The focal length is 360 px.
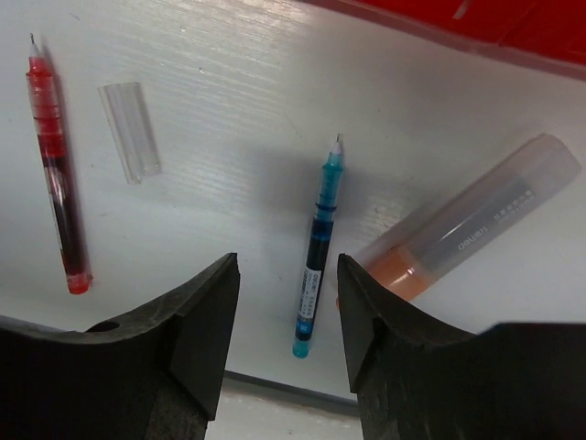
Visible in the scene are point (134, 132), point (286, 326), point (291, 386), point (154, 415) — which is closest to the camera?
point (154, 415)

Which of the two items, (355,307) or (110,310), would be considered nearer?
(355,307)

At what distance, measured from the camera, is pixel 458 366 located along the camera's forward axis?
0.04 metres

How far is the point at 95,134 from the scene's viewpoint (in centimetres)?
15.7

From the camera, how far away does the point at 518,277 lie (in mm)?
174

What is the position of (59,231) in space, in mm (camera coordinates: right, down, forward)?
(-119, 7, 175)

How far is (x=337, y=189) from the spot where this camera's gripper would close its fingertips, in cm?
3.9

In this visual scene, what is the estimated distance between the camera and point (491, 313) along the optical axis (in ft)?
0.60

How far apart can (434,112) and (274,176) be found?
72 millimetres

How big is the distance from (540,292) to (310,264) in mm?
116

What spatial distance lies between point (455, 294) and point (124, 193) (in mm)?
169

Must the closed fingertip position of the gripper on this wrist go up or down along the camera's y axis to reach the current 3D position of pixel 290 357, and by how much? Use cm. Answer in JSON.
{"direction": "down", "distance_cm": 6.2}

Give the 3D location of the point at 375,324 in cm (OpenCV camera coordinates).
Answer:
(1.6, 2.3, 7.8)

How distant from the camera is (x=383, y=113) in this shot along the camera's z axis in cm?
14.5

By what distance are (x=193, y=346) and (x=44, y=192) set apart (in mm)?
135

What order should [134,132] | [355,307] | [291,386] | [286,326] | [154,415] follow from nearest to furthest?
1. [154,415]
2. [355,307]
3. [134,132]
4. [286,326]
5. [291,386]

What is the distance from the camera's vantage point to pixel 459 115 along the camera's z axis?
0.471 ft

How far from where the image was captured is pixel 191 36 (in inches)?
5.42

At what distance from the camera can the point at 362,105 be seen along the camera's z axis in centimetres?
14.5

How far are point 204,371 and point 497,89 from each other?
14.4 centimetres

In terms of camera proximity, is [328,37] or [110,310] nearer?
[328,37]

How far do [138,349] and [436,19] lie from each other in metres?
0.11

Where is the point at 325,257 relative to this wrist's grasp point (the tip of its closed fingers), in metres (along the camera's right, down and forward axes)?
(0.018, 0.000, 0.022)

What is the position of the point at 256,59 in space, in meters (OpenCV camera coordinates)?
(-0.017, -0.062, 0.140)

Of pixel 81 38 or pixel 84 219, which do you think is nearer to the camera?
pixel 81 38

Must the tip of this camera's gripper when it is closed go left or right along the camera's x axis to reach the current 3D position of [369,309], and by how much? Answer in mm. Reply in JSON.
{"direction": "right", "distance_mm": 23}

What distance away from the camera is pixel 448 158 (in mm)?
151
